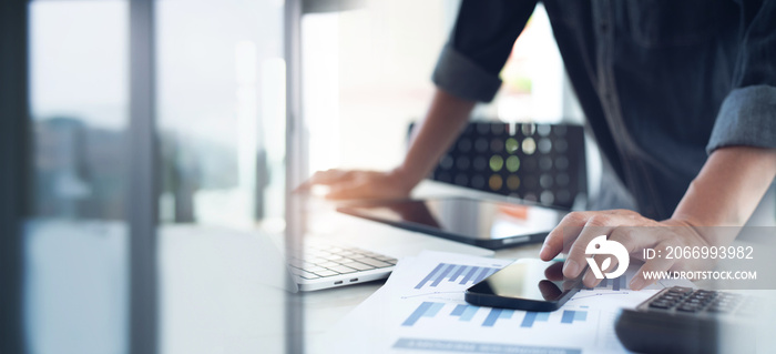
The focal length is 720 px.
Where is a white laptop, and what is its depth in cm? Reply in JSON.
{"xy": [353, 253], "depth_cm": 78.4}
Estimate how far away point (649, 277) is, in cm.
66.0
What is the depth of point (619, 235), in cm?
69.8
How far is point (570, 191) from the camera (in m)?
1.57
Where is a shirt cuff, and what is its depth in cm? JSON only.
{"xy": [463, 77], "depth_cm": 132.7}
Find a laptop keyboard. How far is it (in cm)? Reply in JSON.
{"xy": [336, 261], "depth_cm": 74.8}
